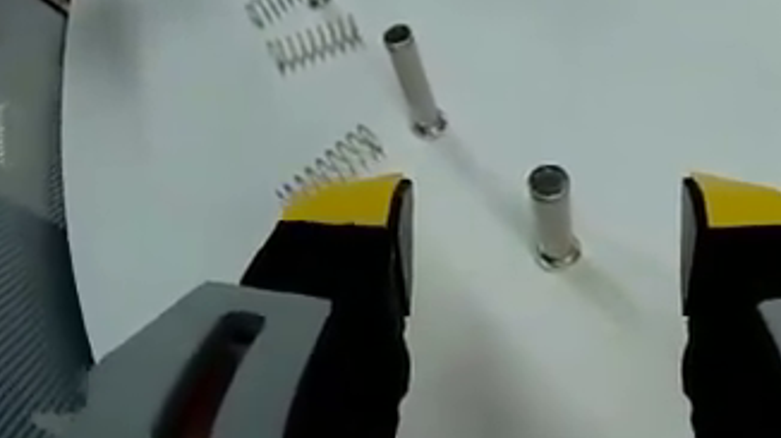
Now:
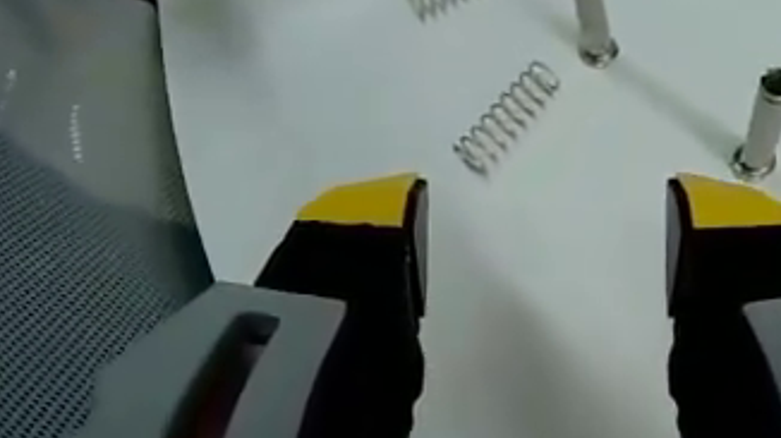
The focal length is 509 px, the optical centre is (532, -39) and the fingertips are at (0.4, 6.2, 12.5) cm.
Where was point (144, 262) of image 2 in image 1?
[26, 261]
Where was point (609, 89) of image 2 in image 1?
[429, 161]
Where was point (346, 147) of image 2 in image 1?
[197, 179]
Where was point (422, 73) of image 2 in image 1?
[270, 121]
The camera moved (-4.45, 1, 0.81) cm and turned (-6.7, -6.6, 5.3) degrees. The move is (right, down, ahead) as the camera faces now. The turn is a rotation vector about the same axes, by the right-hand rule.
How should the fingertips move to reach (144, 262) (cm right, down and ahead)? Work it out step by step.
In image 1: (26, 261)
Lens distortion: too large to triangulate
Depth by eye: about 16.1 cm
Right of the camera: about -19.1 cm
Down from the camera: about 14.8 cm
From the fingertips = (right, down, depth) - fingertips = (-19.1, 14.8, 16.1) - (0.4, 6.2, 12.5) = (-19.5, 8.6, 3.6) cm
Between the fingers? no
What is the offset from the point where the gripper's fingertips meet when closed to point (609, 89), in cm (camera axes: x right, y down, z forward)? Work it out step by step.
In image 1: (429, 161)
Lens distortion: too large to triangulate
Depth by eye: about 20.6 cm
Right of the camera: about 3.2 cm
Down from the camera: about 5.4 cm
From the fingertips = (right, down, depth) - fingertips = (3.2, 5.4, 20.6) - (0.4, 6.2, 12.5) = (2.8, -0.8, 8.1) cm
Between the fingers? no
